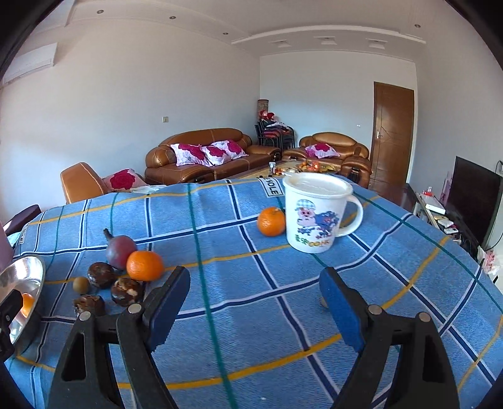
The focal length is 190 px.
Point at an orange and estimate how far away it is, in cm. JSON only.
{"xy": [271, 223], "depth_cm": 29.7}
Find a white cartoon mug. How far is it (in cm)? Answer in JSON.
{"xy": [317, 199], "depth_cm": 22.3}
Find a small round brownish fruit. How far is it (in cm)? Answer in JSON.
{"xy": [102, 276], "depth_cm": 18.5}
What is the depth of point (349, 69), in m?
2.752
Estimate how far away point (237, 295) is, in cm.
20.1
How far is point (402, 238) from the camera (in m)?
0.215
